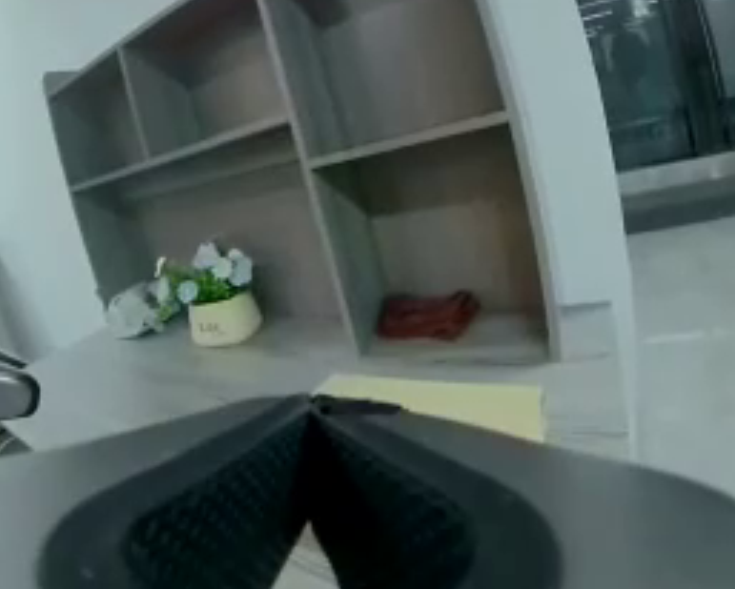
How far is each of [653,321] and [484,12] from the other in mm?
2170

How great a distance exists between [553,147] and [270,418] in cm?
52.7

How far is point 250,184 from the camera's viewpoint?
0.733 metres

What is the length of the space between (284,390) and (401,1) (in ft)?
1.801

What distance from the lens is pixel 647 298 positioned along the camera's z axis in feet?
7.356

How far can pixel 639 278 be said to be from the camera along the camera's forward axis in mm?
2454

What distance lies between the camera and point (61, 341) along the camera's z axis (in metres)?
1.437

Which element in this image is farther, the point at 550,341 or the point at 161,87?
the point at 161,87

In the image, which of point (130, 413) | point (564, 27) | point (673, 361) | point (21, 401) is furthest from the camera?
point (673, 361)

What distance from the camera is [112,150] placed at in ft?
2.813

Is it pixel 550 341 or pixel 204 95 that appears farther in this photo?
pixel 204 95

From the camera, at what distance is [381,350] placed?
623mm

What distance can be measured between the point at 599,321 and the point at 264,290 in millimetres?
571

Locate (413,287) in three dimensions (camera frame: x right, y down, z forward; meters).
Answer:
(0.072, -0.010, 0.687)

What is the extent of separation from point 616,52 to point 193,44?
10.976ft

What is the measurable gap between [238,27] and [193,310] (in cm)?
50.7

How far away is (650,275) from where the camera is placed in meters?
2.440

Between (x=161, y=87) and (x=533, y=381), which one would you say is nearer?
(x=533, y=381)

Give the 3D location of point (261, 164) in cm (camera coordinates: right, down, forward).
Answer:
(-17.9, -21.8, 69.5)

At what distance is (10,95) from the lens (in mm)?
1008

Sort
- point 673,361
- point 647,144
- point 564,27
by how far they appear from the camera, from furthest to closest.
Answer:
point 647,144 > point 673,361 > point 564,27

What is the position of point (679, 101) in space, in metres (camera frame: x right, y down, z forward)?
(2.410, -1.294, 2.731)

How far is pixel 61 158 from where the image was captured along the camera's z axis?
0.760 m
